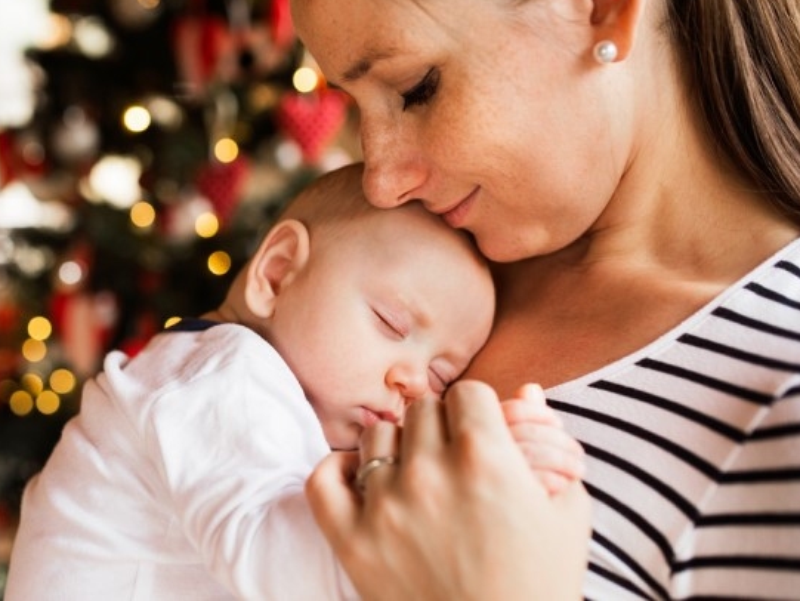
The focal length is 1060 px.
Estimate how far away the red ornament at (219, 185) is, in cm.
281.8
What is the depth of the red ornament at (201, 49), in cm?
278.9
